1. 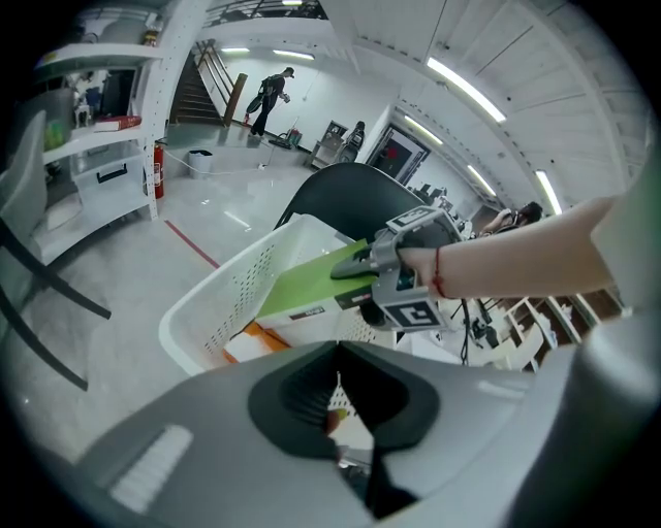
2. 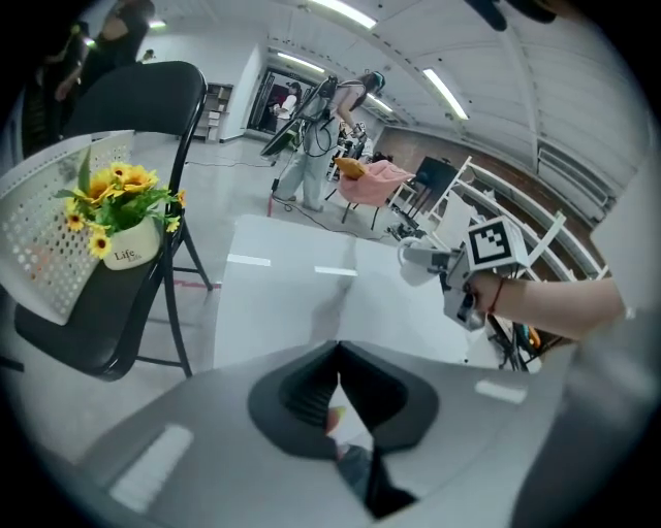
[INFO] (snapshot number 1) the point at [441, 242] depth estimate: 0.2 meters.
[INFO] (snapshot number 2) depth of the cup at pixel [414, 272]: 0.3 meters.
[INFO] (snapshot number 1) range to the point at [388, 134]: 4.5 meters.
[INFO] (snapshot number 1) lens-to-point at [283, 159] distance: 2.5 meters.
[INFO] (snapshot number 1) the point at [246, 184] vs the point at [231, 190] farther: The point at [246, 184].
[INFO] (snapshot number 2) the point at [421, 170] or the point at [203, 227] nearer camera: The point at [203, 227].
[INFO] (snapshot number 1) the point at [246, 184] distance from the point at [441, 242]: 2.0 meters.
